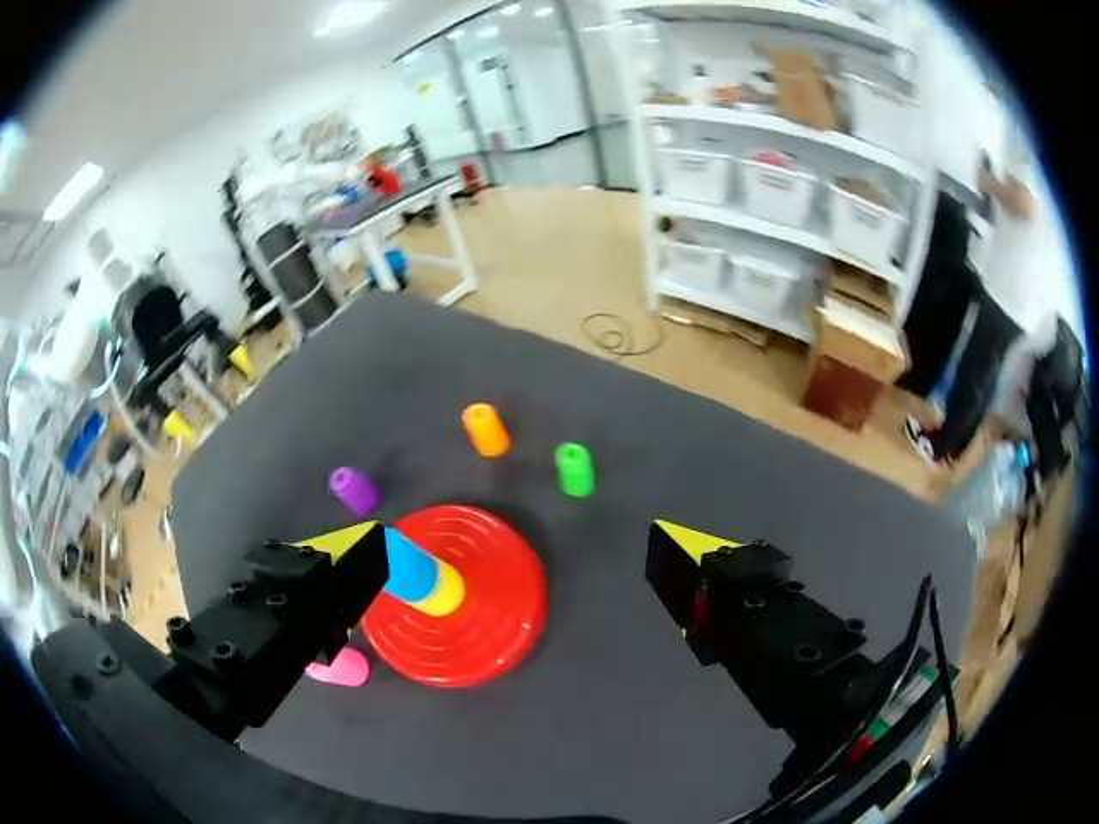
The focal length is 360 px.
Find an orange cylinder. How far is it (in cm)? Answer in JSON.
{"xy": [483, 424], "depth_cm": 36.5}
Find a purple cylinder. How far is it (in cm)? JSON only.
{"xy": [349, 484], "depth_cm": 33.6}
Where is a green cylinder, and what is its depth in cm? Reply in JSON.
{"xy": [574, 459], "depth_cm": 31.3}
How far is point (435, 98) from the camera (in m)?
3.509
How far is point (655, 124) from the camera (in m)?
1.206
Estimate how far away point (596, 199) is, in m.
2.933
